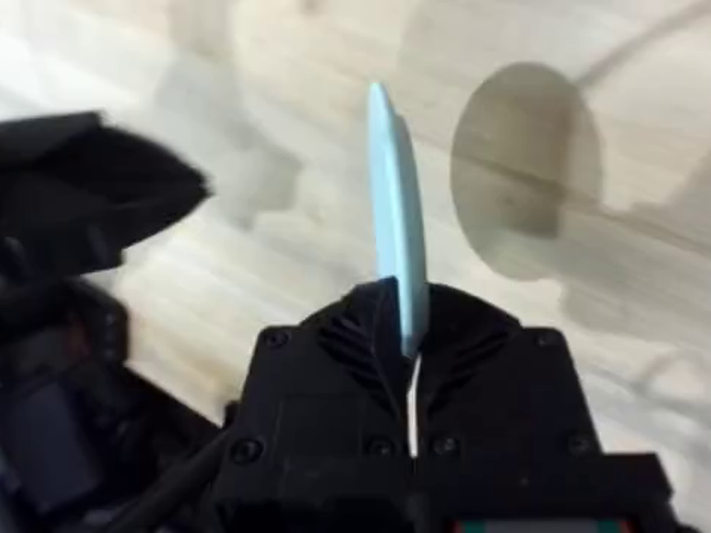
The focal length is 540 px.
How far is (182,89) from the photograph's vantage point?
395 millimetres

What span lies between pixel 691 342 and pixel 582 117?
5.12 inches

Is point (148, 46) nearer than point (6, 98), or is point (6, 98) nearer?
point (148, 46)

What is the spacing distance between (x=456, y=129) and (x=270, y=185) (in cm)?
14.5

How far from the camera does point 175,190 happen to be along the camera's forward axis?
291 mm

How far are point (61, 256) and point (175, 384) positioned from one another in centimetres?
28.1

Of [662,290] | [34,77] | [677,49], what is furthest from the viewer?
[34,77]

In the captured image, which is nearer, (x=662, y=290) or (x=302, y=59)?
(x=662, y=290)

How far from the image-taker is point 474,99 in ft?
0.934

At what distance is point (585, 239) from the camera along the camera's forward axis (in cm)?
27.8

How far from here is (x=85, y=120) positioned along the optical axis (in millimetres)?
301

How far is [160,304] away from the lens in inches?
19.45

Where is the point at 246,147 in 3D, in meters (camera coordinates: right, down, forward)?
(-0.074, -0.082, 0.381)

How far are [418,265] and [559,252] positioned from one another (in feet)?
0.517

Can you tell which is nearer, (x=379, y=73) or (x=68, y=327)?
(x=379, y=73)

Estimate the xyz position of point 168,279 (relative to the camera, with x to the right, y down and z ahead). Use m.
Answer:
(-0.157, 0.011, 0.476)

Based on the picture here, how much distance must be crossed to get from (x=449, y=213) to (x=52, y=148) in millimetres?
210

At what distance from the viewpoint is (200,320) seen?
1.550ft

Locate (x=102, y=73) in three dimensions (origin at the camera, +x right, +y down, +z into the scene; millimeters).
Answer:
(-192, -149, 433)

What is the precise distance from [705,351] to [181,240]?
376 mm

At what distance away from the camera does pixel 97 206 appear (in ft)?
0.858

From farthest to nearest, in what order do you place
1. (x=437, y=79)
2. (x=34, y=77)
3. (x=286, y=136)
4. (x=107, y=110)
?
1. (x=34, y=77)
2. (x=107, y=110)
3. (x=286, y=136)
4. (x=437, y=79)

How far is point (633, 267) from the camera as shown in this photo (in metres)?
0.270
